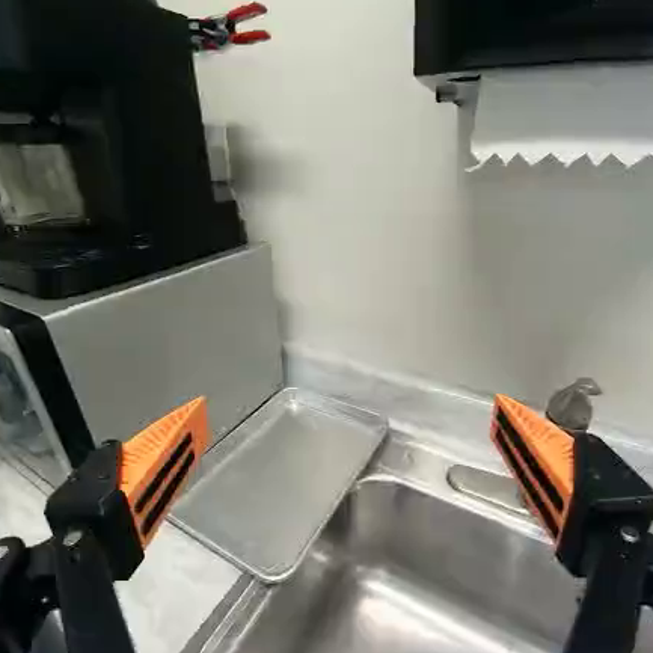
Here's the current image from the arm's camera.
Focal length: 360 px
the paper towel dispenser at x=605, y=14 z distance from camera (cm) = 21.8
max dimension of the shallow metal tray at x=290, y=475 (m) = 0.321
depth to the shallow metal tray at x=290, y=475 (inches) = 22.5
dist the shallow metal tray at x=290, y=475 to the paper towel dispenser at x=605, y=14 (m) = 0.613
